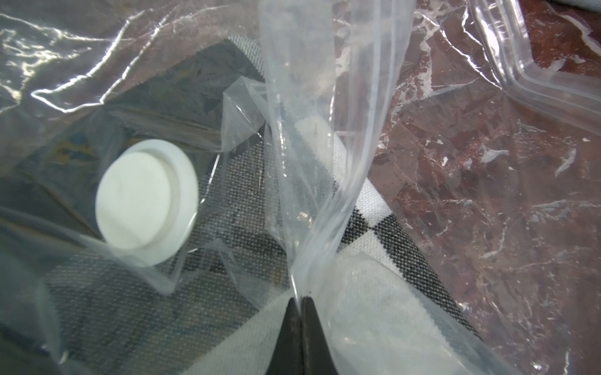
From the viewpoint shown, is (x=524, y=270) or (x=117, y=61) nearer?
(x=524, y=270)

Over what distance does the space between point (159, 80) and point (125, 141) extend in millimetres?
53

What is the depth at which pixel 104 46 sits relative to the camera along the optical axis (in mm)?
172

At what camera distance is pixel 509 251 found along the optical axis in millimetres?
146

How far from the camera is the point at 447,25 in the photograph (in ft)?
0.64

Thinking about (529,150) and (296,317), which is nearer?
(296,317)

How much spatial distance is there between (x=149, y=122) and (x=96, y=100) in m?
0.05

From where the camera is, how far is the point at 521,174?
0.16 m

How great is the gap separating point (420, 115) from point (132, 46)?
0.795 feet

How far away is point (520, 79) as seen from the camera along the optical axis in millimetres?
184

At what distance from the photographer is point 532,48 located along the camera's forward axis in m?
0.19

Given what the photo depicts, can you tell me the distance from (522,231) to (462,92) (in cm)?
11.0

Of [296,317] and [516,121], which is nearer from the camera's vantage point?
[296,317]

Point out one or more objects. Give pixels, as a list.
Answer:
- vacuum bag (325, 97)
- round white valve (146, 201)

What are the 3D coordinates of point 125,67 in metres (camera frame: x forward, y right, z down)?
(0.167, -0.140, -0.089)

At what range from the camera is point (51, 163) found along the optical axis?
0.14 meters

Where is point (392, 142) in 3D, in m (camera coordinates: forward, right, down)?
(0.163, 0.072, -0.032)

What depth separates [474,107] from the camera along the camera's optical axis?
0.17m
